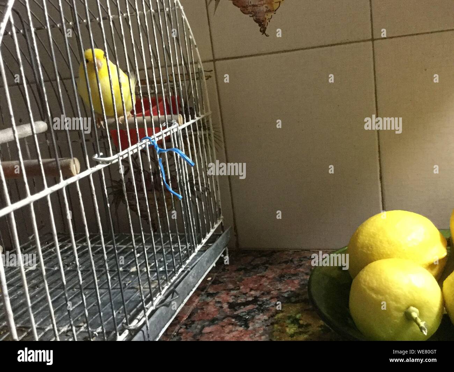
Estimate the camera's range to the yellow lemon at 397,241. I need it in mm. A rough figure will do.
I'd say 682 millimeters.
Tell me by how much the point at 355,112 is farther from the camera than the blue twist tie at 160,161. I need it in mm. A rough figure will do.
Around 129 millimeters, I think.
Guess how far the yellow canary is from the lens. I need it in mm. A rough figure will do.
It's 778 millimeters away.
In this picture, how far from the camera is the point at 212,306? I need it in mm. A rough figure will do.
Estimated at 804 millimeters.
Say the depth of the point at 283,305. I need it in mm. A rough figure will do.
I'd estimate 787 millimeters.
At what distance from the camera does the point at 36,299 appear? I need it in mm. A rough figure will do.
I'd estimate 791 millimeters.
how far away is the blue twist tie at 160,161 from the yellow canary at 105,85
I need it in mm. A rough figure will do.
Close to 123 millimeters.
